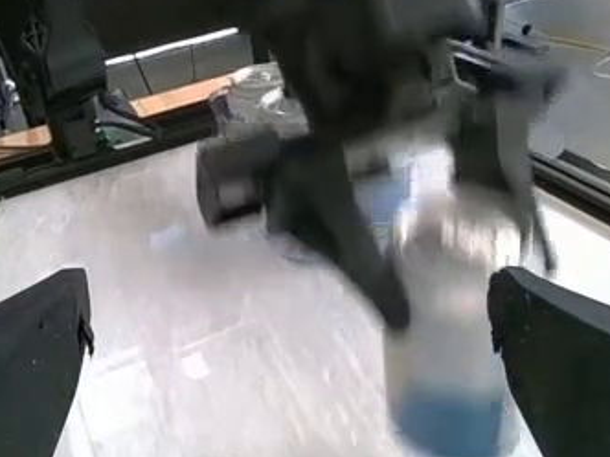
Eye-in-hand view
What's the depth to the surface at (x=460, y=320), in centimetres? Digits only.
24.5
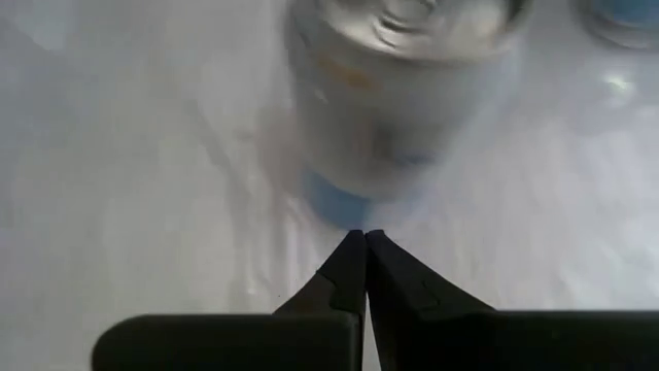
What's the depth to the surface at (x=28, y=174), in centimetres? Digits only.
19.2
